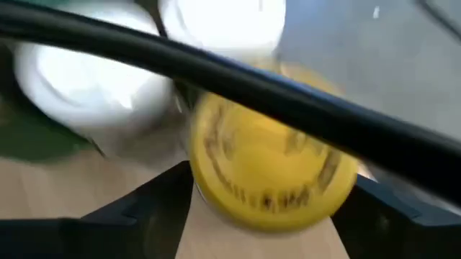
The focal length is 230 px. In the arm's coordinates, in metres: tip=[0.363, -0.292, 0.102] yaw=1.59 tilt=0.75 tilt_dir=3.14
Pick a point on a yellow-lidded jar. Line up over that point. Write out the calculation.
Yellow-lidded jar: pixel (276, 178)
Spot straight below the gripper: (255, 170)
Offset right in the image: about 0.000 m
Offset up in the image: about -0.012 m
Image right, in the arm's axes = (cos(yaw), sin(yaw)) = (cos(1.59), sin(1.59)) = (-0.019, 1.000)
Image up, in the arm's axes = (-sin(yaw), cos(yaw)) = (-1.000, -0.019)
Move = offset right * image right + offset up * image up = 0.000 * (-0.019, 1.000) + (-0.012) * (-1.000, -0.019) = (0.012, 0.000) m
New position = tip + move = (0.363, -0.292) + (0.012, 0.000) = (0.375, -0.292) m
Length of the move = sqrt(0.012^2 + 0.000^2) = 0.012 m
Lined up before moving (within 0.02 m)? 0.012 < 0.02, so yes
